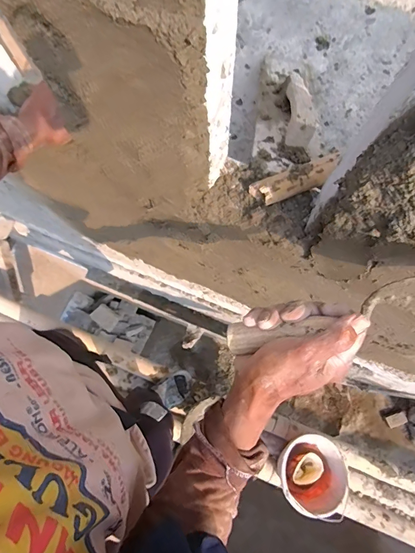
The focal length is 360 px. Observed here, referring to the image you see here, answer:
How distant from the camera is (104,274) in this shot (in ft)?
6.638

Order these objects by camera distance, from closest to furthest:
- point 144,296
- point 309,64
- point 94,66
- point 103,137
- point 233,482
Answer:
point 94,66 < point 233,482 < point 103,137 < point 309,64 < point 144,296

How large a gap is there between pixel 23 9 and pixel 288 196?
0.366 meters

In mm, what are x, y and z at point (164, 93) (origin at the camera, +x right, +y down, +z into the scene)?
(-37, -160, 313)

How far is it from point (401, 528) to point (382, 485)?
15.8 cm

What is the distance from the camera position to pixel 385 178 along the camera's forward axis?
0.294m

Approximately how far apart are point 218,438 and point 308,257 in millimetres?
300

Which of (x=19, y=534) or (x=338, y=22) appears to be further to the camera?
(x=338, y=22)

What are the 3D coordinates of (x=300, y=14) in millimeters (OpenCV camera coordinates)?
(231, -653, 891)

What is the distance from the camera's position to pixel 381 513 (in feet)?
4.318

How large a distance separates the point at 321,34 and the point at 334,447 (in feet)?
4.106

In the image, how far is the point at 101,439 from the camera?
0.346m

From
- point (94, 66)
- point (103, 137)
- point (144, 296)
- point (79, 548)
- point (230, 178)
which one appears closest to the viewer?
point (79, 548)

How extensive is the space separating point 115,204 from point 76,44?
0.416m

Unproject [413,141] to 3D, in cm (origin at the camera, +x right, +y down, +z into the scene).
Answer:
(14.9, -9.8, 25.9)

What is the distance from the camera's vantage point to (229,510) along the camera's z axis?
354 millimetres

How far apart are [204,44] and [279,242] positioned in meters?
0.316

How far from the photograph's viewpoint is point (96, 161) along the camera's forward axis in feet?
1.728

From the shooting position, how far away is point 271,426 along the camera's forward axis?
137.6 centimetres

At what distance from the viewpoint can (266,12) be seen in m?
0.886

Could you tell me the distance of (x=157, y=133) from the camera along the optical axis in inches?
15.03

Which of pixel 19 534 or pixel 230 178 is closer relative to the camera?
pixel 19 534

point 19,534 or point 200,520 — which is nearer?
point 19,534
